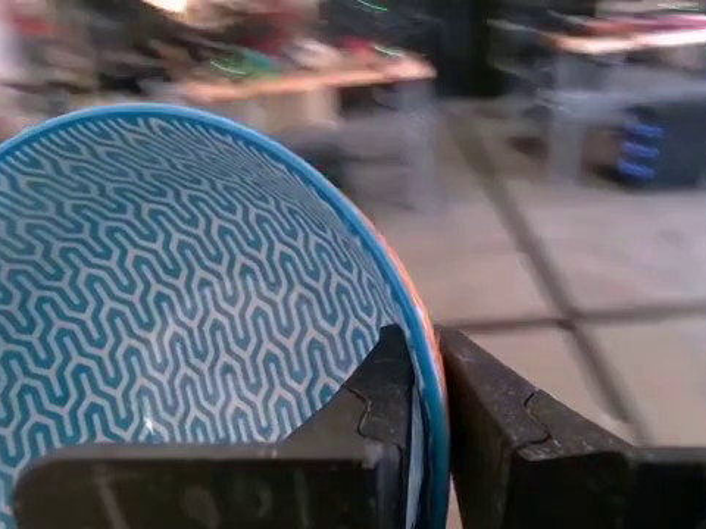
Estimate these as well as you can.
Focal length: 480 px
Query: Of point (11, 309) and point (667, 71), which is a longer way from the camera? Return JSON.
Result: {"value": "point (667, 71)"}
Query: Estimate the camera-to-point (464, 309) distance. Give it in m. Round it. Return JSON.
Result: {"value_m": 2.1}
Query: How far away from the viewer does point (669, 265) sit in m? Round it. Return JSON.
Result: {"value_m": 2.2}
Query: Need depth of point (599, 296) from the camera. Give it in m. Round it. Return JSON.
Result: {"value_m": 2.1}
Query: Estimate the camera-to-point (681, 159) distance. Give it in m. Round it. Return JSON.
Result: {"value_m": 2.7}
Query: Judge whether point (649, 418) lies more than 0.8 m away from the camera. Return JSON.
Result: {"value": true}
